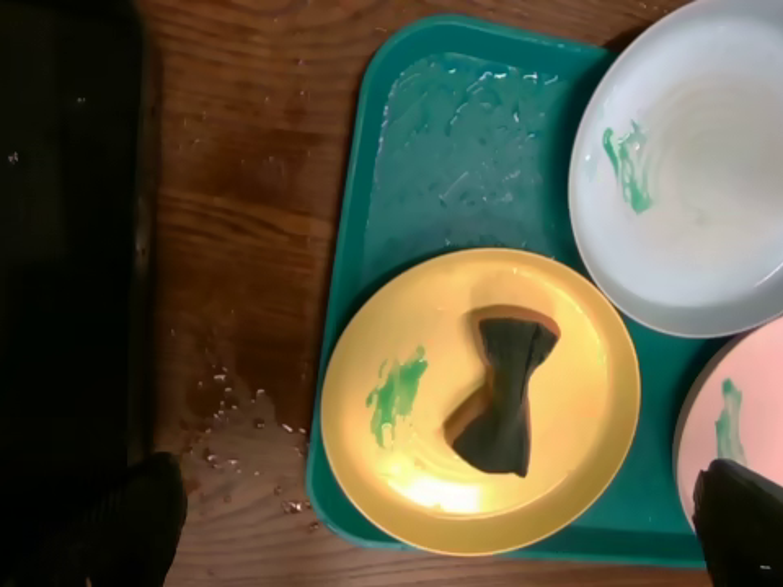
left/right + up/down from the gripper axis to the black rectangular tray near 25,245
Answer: Aligning the claw with the black rectangular tray near 25,245 in the gripper's frame takes 0.215 meters left and 0.023 meters down.
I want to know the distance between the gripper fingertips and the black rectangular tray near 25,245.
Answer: Around 0.283 meters to the black rectangular tray near 25,245.
